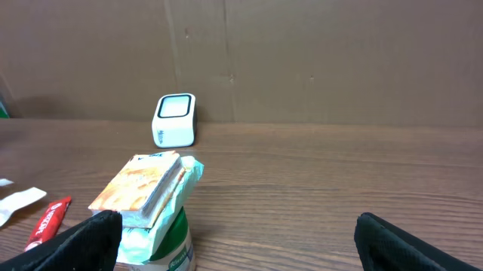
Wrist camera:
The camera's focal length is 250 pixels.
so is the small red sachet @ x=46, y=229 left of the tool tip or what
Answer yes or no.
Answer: yes
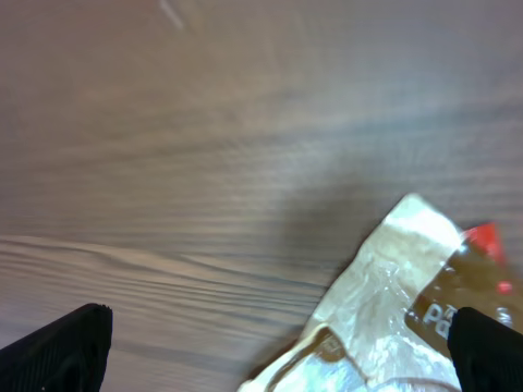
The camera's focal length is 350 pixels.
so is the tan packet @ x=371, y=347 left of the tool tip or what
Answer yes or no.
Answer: no
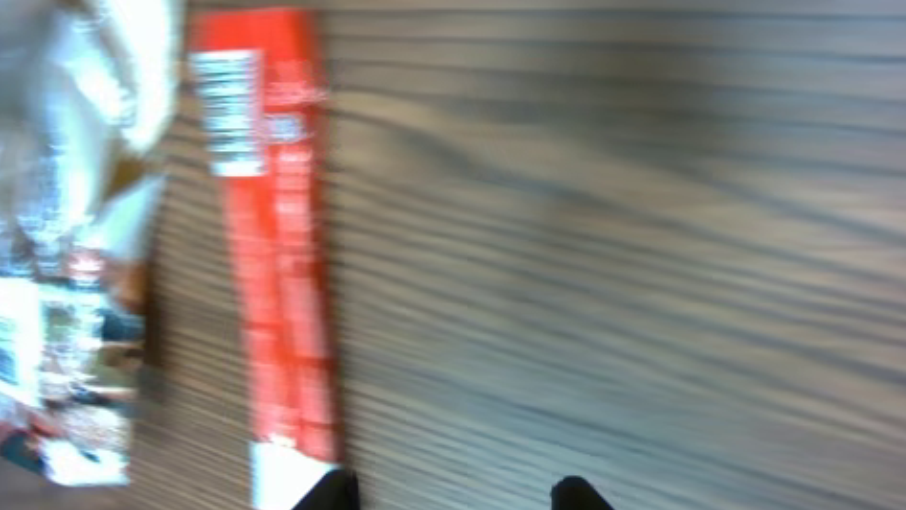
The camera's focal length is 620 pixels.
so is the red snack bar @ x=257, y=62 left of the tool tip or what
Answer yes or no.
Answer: yes
